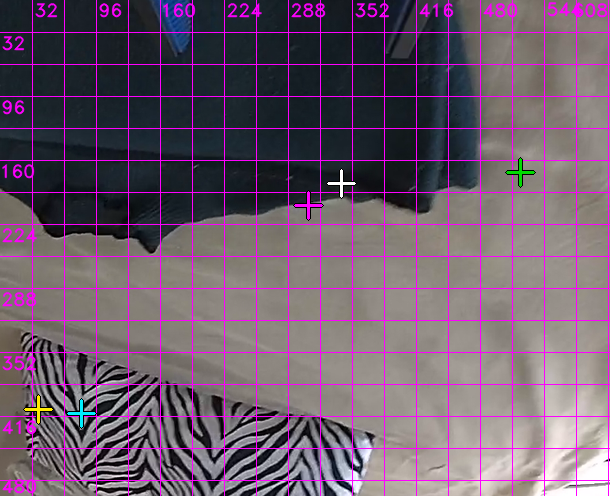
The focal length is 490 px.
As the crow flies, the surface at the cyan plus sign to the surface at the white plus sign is sixty-six centimetres.
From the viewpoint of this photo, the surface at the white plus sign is twenty-five centimetres away.
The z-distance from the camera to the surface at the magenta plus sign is twenty-nine centimetres.
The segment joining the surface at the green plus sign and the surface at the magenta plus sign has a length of thirteen centimetres.
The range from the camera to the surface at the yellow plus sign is seventy-two centimetres.
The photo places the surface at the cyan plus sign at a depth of sixty-nine centimetres.
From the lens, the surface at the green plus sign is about twenty-three centimetres away.
